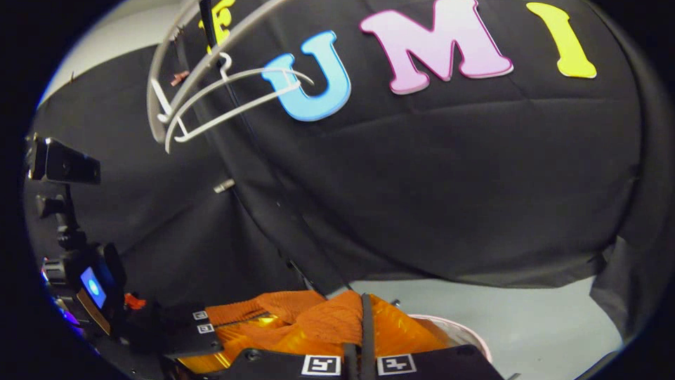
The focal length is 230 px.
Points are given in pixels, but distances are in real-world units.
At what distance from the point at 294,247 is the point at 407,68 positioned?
3.497 feet

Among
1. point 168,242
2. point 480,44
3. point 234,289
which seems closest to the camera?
point 480,44

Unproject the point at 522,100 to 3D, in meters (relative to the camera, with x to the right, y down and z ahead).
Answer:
(0.463, -0.265, 0.382)

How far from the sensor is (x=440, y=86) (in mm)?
475

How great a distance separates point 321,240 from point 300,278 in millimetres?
428

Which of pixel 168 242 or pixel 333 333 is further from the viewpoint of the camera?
pixel 168 242

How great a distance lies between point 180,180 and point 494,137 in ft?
3.909

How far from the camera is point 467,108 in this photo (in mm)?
473

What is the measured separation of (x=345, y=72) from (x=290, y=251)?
102.5 cm

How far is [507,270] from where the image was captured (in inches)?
27.48

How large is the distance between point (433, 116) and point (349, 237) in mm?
728

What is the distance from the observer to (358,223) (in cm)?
91.1

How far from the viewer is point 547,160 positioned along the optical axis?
0.421 meters

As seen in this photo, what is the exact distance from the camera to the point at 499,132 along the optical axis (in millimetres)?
462

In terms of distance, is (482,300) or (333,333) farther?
(482,300)

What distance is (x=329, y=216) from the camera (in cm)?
99.2

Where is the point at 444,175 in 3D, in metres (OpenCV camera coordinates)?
(0.316, -0.048, 0.613)

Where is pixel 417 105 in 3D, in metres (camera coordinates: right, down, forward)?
(0.210, -0.260, 0.534)

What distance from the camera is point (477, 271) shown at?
0.760m

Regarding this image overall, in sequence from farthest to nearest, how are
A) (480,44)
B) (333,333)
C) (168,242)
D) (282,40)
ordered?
1. (168,242)
2. (282,40)
3. (480,44)
4. (333,333)

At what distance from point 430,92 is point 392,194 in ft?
1.315

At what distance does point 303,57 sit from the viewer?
0.591 m
